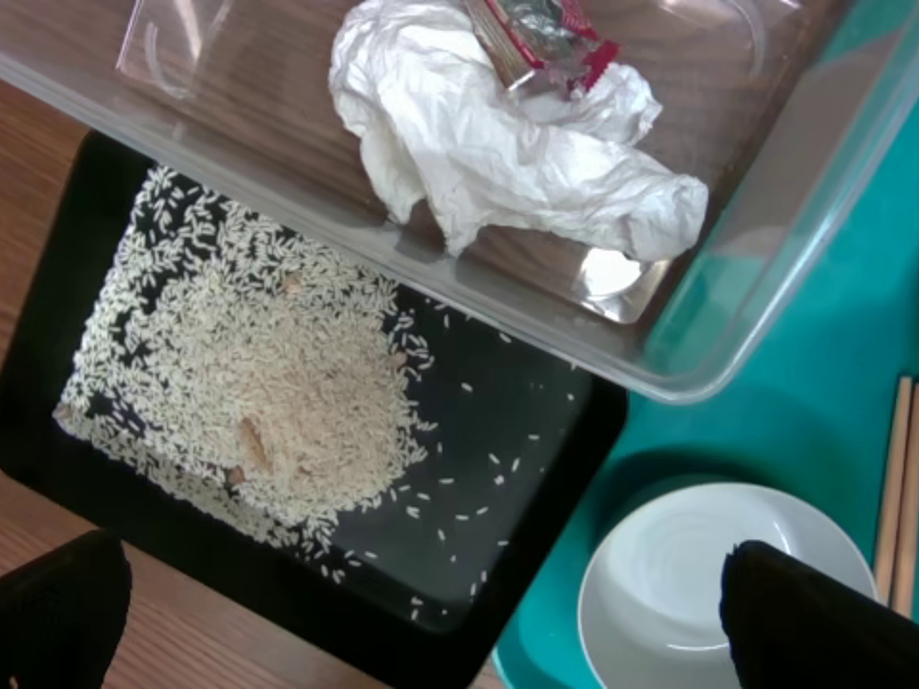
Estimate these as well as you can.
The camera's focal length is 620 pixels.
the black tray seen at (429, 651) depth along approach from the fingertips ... 150 mm
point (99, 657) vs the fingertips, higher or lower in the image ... lower
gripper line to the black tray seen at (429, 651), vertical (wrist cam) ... 214 mm down
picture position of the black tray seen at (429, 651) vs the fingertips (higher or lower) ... lower
